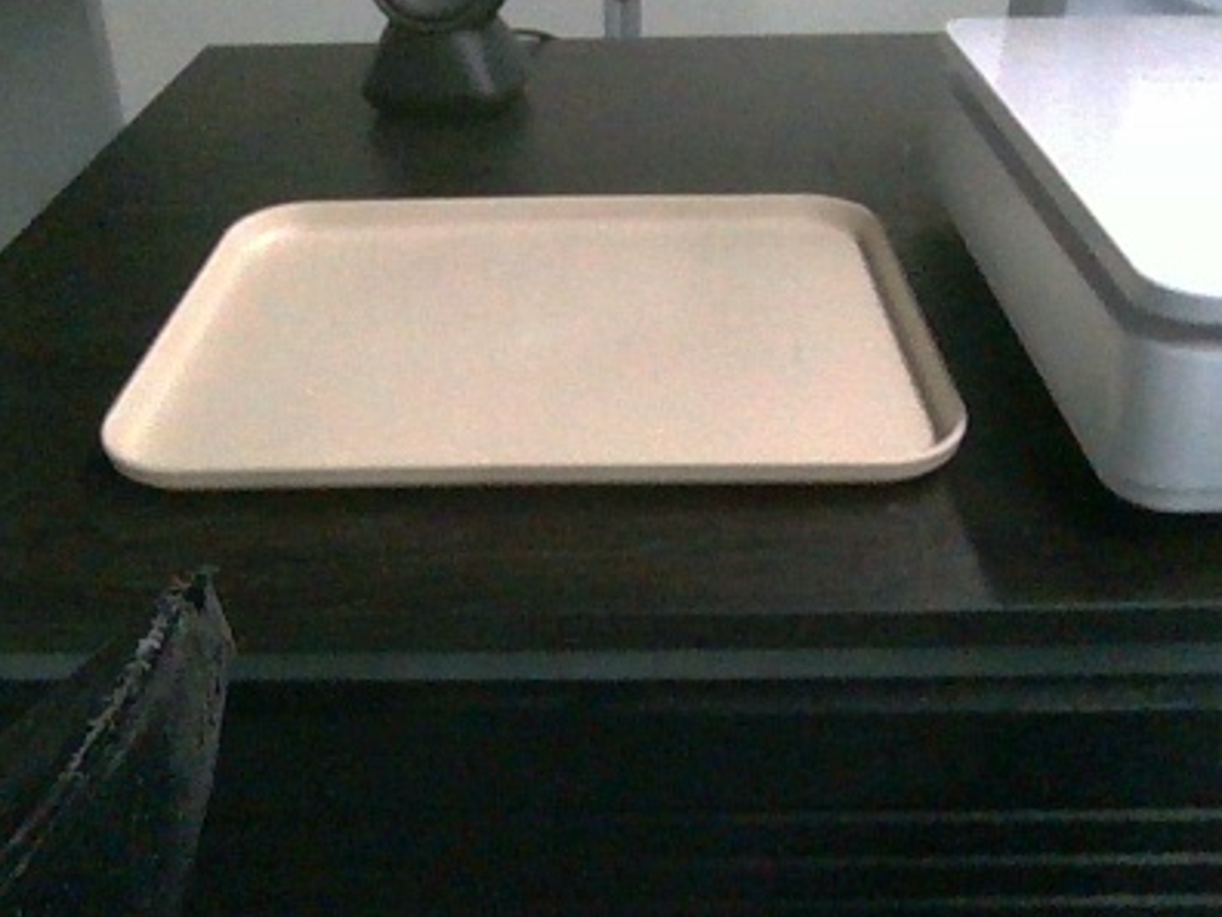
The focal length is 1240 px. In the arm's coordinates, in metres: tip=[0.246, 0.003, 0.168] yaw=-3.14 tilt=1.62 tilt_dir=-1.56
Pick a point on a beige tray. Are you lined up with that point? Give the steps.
Beige tray: pixel (421, 341)
Spot straight below the gripper: below the image
Offset right in the image ≈ -0.089 m
Offset up in the image ≈ 0.372 m
Image right, in the arm's axes = (cos(yaw), sin(yaw)) = (cos(-3.14), sin(-3.14)) = (-1.000, -0.002)
Image up, in the arm's axes = (-sin(yaw), cos(yaw)) = (0.002, -1.000)
Move = offset right × image right + offset up × image up = -0.089 × (-1.000, -0.002) + 0.372 × (0.002, -1.000) = (0.090, -0.372) m
Target = tip + move = (0.246, 0.003) + (0.090, -0.372) = (0.336, -0.369) m
Distance to move = √(0.090² + (-0.372)²) = 0.383 m
Lined up (within 0.02 m)? 0.383 ≥ 0.02, so no
